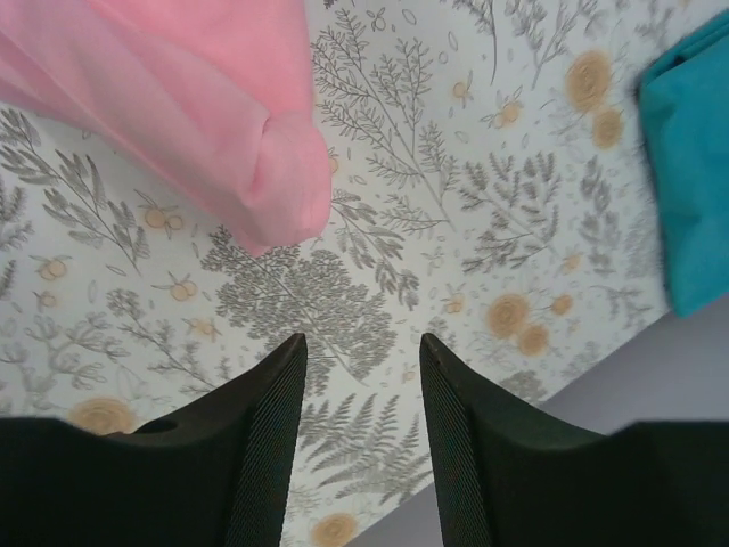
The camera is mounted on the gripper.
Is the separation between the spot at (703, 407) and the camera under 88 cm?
yes
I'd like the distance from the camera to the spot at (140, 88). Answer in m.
0.163 m
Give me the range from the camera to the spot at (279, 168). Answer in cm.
17.3 cm
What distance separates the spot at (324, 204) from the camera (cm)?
19.4 cm
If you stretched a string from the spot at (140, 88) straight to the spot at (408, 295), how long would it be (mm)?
217 mm
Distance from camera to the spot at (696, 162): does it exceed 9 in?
yes
